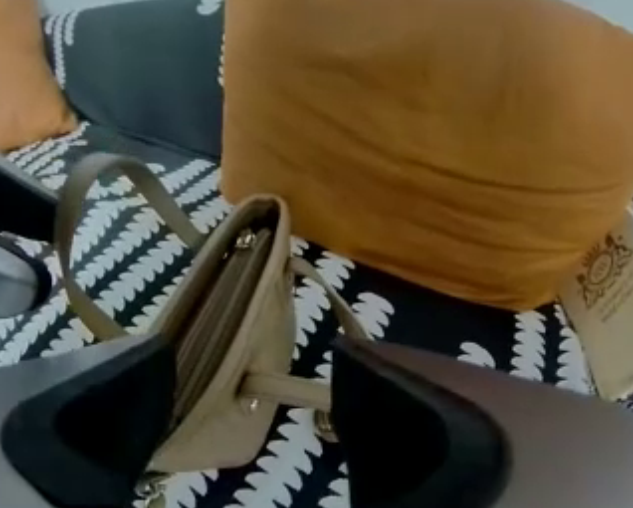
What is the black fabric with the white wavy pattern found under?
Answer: Under the handbag and cushions
How far away does the point at [415, 283] sit from the point where this was shot?
Answer: 17.1 inches
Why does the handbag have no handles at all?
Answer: The handbag does in fact have handles, and one of them is looping up over its side.
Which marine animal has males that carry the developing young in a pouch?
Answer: The seahorse
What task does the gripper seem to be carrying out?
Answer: It seems to be grasping or handling a beige handbag on a sofa.
Compare the point at [432, 279] with the point at [120, 96]: which one is closer to the camera?
Answer: the point at [432, 279]
Measured from the camera, is the point at [120, 218] farther than the large orange cushion at pixel [442, 136]? (Y/N)
Answer: Y
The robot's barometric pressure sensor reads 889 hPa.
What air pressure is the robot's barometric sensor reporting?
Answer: The barometric sensor is reporting 889 hPa.
